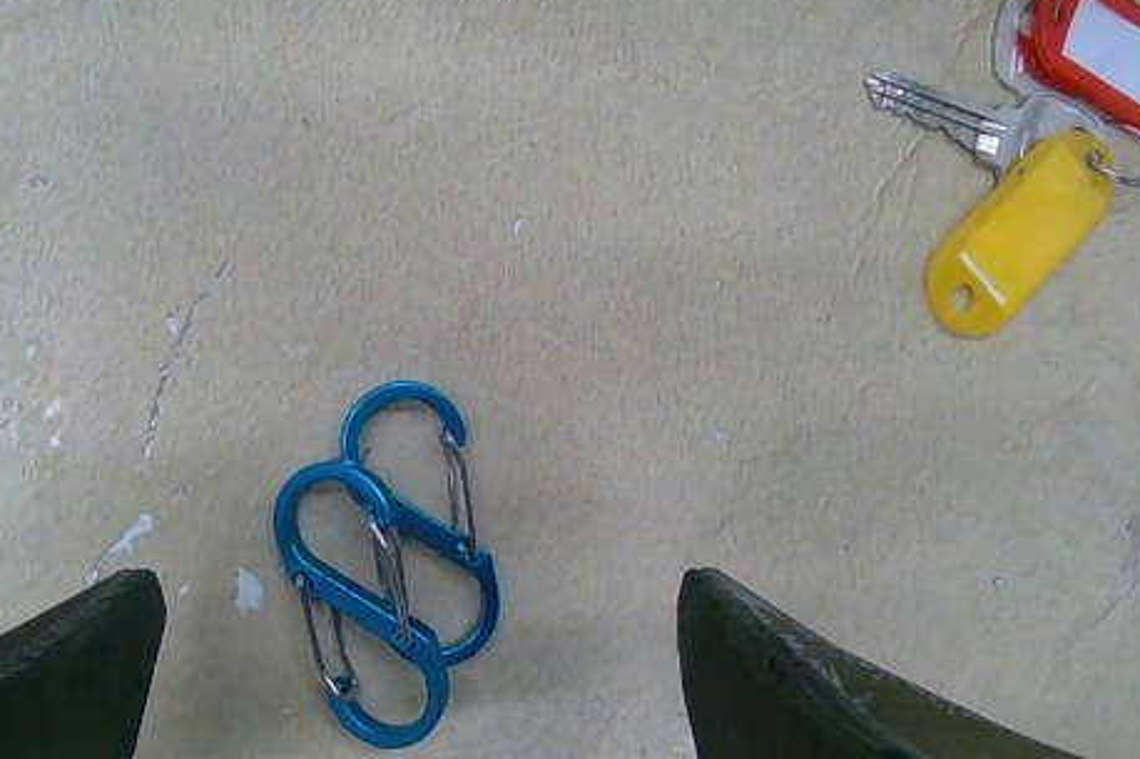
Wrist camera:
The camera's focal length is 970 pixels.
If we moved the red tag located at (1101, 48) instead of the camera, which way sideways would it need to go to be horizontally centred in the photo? left
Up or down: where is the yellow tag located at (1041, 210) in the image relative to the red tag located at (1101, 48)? down
